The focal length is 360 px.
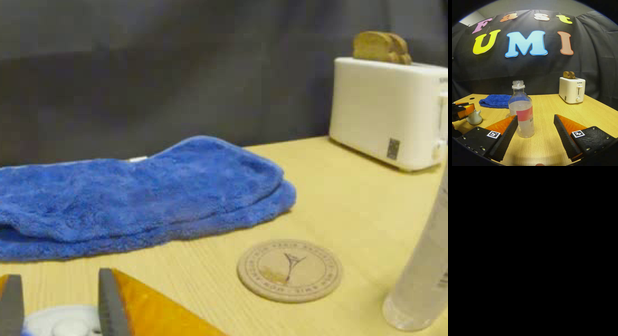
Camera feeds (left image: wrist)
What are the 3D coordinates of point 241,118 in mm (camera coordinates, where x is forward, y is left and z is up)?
(670, -36, 101)

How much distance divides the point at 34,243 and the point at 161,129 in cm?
35.1

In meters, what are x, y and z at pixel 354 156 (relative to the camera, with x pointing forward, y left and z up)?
(0.648, -0.254, 0.014)

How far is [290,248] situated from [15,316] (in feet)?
0.974

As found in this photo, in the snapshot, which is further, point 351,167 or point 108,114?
point 351,167

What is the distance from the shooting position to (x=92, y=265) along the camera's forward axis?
1.006ft

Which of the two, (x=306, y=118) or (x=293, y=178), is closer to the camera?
(x=293, y=178)

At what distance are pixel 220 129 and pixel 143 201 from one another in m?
0.317

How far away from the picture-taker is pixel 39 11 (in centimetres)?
42.4

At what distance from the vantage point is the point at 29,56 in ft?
1.447

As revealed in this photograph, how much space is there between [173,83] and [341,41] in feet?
1.369

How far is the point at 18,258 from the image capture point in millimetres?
282

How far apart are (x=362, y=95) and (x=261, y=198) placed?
0.328m

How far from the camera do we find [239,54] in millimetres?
618

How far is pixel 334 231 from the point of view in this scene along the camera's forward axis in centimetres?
39.9

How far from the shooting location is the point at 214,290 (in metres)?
0.294

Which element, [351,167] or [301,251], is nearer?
[301,251]

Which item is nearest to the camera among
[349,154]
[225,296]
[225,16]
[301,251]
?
[225,296]

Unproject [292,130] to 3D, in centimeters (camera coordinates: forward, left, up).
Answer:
(73.8, -14.6, 8.2)

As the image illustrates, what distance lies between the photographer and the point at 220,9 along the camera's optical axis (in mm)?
569

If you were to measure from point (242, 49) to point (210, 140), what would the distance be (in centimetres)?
22.4

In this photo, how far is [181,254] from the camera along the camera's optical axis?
343mm

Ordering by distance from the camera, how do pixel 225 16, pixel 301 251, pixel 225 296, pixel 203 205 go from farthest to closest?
pixel 225 16, pixel 203 205, pixel 301 251, pixel 225 296
